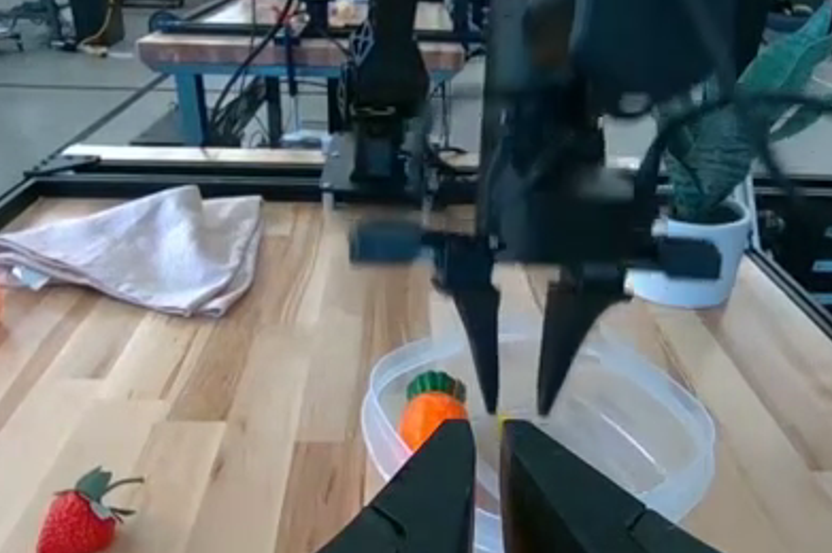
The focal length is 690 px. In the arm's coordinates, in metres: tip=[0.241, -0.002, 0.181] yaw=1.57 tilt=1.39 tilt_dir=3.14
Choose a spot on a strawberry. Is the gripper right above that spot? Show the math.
Strawberry: pixel (81, 522)
Spot straight below the gripper: below the picture
Offset right in the picture ~ -0.174 m
Offset up in the picture ~ 0.150 m
Picture right, in the arm's axes = (cos(yaw), sin(yaw)) = (cos(1.57), sin(1.57)) = (0.001, 1.000)
Picture up, in the arm's axes = (-sin(yaw), cos(yaw)) = (-1.000, 0.001)
Move = offset right * picture right + offset up * picture up = -0.174 * (0.001, 1.000) + 0.150 * (-1.000, 0.001) = (-0.150, -0.174) m
Goal = tip + move = (0.241, -0.002) + (-0.150, -0.174) = (0.091, -0.176) m
Length of the move = sqrt((-0.150)**2 + (-0.174)**2) = 0.230 m
Lined up (within 0.02 m)? 0.230 >= 0.02, so no
